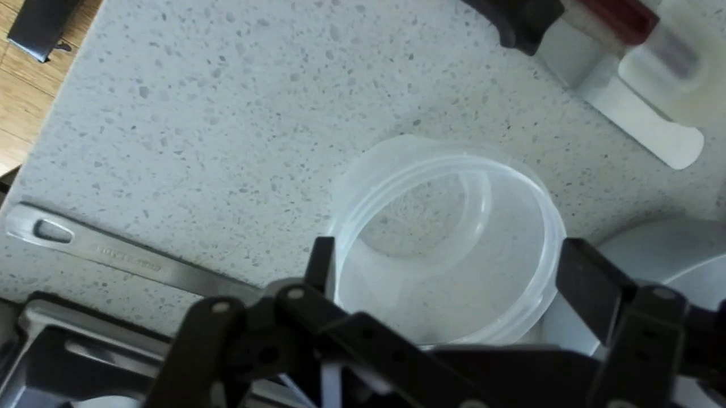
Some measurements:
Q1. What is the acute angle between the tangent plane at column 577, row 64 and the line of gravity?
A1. 88 deg.

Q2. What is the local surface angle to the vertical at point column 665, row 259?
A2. 11 deg.

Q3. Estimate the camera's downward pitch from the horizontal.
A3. 63 deg.

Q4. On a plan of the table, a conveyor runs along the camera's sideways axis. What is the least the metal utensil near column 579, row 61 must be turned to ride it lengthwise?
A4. 31 deg.

